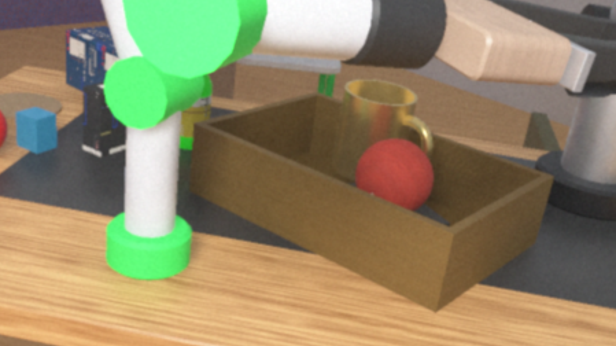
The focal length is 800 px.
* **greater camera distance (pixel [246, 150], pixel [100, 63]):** Pixel [100, 63]
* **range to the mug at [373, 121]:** 78.4 cm
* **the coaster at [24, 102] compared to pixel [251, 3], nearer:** Pixel [251, 3]
